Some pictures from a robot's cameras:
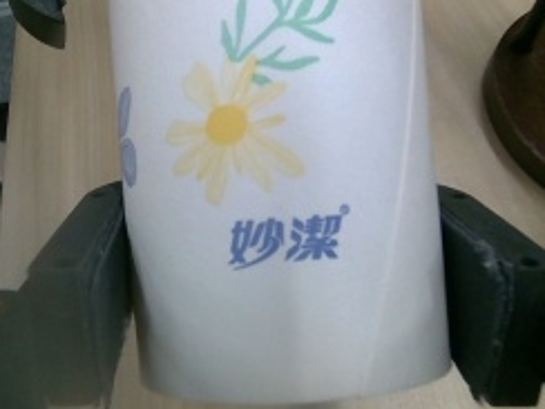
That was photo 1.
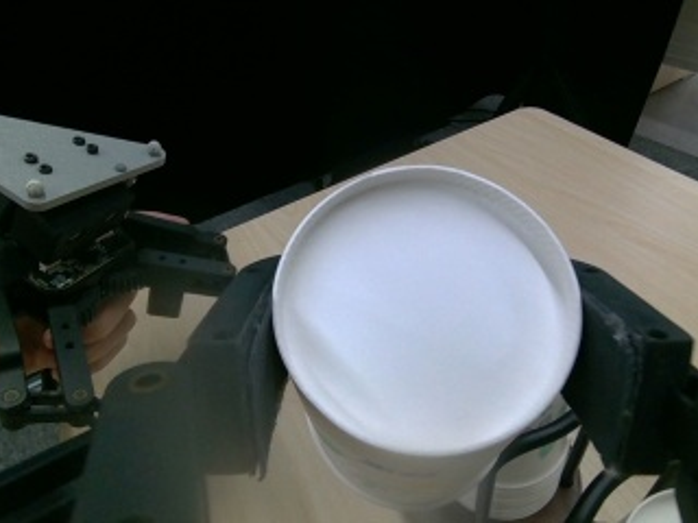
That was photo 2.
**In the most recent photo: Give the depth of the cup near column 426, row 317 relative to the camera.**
8.4 centimetres.

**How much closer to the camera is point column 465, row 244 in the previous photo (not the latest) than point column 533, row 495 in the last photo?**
16.1 centimetres.

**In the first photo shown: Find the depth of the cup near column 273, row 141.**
5.9 centimetres.

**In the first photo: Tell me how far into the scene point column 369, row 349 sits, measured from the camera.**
6.4 centimetres.

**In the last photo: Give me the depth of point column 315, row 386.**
7.9 centimetres.

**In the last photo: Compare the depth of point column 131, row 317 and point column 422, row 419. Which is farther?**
Point column 131, row 317.

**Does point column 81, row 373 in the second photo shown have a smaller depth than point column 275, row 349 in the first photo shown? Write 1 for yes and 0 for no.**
0

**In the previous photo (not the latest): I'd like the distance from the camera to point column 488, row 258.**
7.0 centimetres.

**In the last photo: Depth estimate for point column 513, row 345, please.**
8.1 centimetres.

